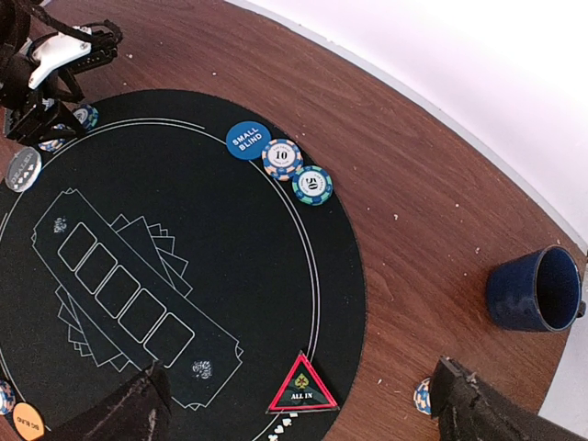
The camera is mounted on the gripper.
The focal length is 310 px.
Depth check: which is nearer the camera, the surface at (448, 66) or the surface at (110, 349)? surface at (110, 349)
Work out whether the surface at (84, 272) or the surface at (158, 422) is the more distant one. surface at (84, 272)
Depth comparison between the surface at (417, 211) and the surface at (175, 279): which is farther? surface at (417, 211)
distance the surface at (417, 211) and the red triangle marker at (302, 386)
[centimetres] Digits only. 22
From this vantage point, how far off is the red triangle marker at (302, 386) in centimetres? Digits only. 26
